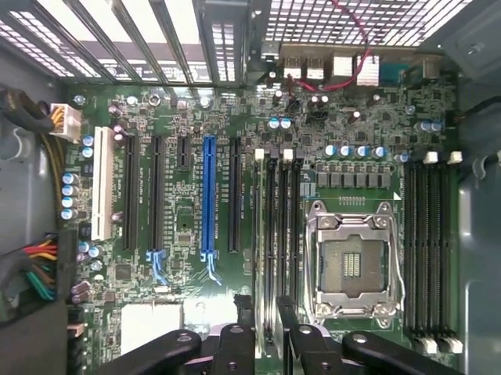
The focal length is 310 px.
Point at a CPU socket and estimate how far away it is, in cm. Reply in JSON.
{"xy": [354, 280], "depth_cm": 25.3}
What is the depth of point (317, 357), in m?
0.089
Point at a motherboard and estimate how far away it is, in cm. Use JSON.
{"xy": [264, 193], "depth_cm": 25.4}
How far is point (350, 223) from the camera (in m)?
0.251
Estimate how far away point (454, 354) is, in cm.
25.9
